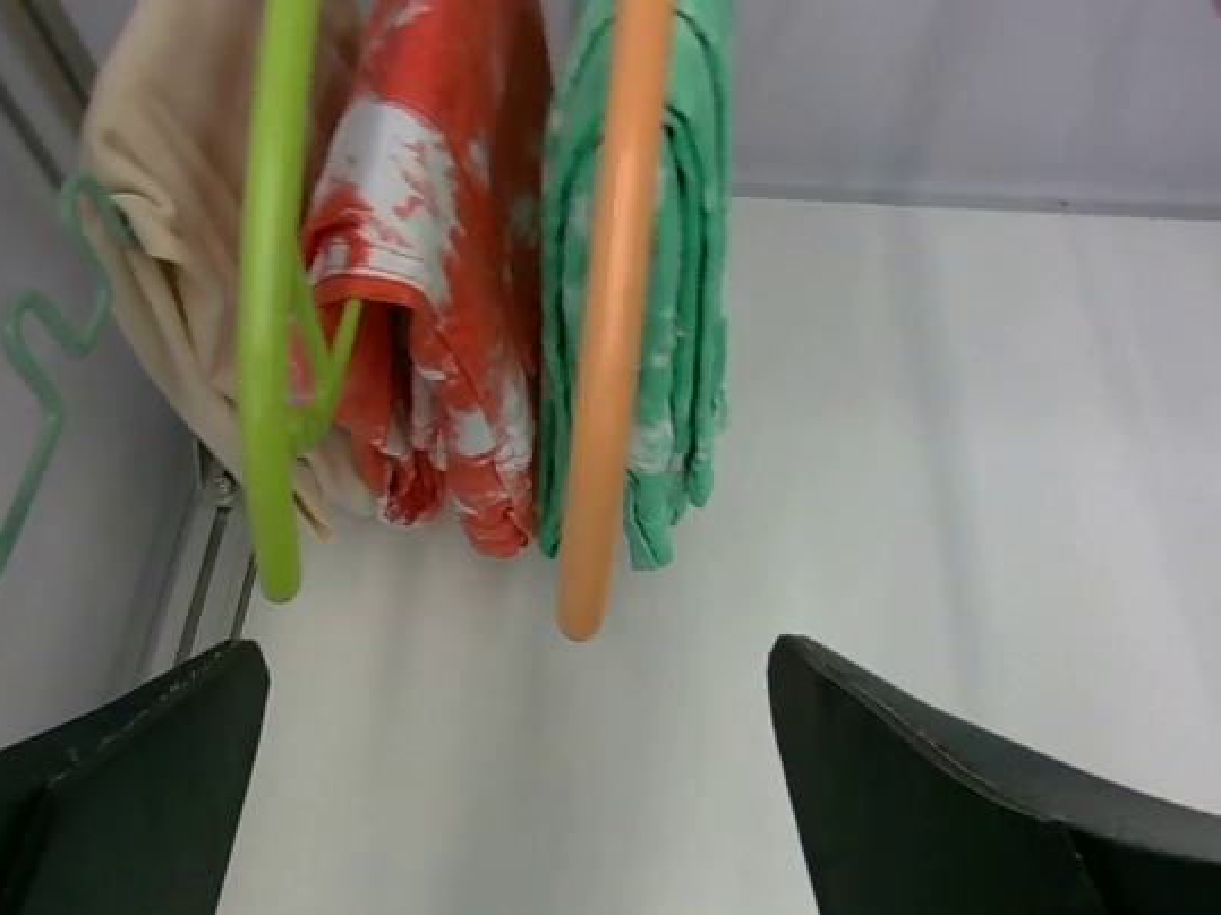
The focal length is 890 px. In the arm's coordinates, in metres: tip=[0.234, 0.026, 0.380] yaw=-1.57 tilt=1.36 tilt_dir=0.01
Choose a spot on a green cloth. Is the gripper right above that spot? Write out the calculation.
Green cloth: at (660, 451)
Spot straight below the gripper: (547, 901)
Offset right in the picture ≈ 0.047 m
Offset up in the picture ≈ 0.130 m
Picture right, in the arm's axes = (cos(yaw), sin(yaw)) = (cos(-1.57), sin(-1.57)) = (0.001, -1.000)
Picture up, in the arm's axes = (-sin(yaw), cos(yaw)) = (1.000, 0.001)
Move = offset right × picture right + offset up × picture up = 0.047 × (0.001, -1.000) + 0.130 × (1.000, 0.001) = (0.130, -0.047) m
Target = tip + move = (0.234, 0.026) + (0.130, -0.047) = (0.364, -0.021) m
Distance to move = √(0.130² + (-0.047)²) = 0.138 m
Lined up (within 0.02 m)? 0.138 ≥ 0.02, so no
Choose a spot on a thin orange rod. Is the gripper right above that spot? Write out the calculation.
Thin orange rod: at (603, 315)
Spot straight below the gripper: (547, 901)
Offset right in the picture ≈ 0.018 m
Offset up in the picture ≈ 0.065 m
Picture right, in the arm's axes = (cos(yaw), sin(yaw)) = (cos(-1.57), sin(-1.57)) = (0.001, -1.000)
Picture up, in the arm's axes = (-sin(yaw), cos(yaw)) = (1.000, 0.001)
Move = offset right × picture right + offset up × picture up = 0.018 × (0.001, -1.000) + 0.065 × (1.000, 0.001) = (0.065, -0.018) m
Target = tip + move = (0.234, 0.026) + (0.065, -0.018) = (0.299, 0.008) m
Distance to move = √(0.065² + (-0.018)²) = 0.067 m
Lined up (within 0.02 m)? 0.067 ≥ 0.02, so no
